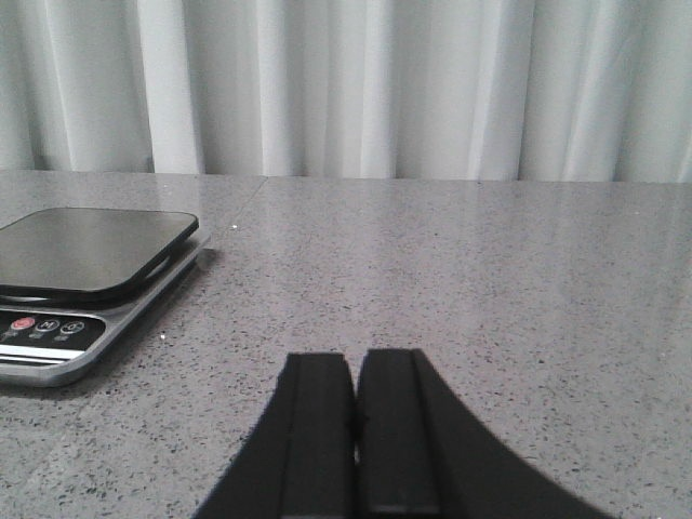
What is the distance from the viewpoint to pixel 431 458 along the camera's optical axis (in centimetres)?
7.5

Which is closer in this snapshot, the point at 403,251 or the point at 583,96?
the point at 403,251

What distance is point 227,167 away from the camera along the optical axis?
2.412ft

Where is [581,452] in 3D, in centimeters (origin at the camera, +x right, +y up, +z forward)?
(10.7, -9.2, 24.0)

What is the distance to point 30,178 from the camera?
680 millimetres

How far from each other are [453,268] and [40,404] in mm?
295

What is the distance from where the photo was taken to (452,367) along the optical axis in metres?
0.300

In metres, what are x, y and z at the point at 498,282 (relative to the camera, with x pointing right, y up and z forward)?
(0.119, -0.027, 0.405)

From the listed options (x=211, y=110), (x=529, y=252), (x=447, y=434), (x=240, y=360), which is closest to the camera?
(x=447, y=434)

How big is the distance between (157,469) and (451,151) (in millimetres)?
578

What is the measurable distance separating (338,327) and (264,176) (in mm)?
404

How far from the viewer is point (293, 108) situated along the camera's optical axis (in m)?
0.688

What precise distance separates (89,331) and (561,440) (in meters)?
0.247

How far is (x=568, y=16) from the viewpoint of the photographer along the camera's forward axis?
2.070ft

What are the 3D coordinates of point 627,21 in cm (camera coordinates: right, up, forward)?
(32.6, 25.8, 61.4)

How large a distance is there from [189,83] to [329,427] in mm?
659

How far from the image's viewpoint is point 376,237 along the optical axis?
49.3 centimetres

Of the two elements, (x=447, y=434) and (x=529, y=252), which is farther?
(x=529, y=252)

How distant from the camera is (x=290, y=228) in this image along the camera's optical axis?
0.514 meters

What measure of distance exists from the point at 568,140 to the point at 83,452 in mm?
641

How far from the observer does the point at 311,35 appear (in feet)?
2.179

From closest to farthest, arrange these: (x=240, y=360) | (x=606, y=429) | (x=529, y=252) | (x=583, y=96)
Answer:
1. (x=606, y=429)
2. (x=240, y=360)
3. (x=529, y=252)
4. (x=583, y=96)

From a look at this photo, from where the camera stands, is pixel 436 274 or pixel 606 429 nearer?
pixel 606 429
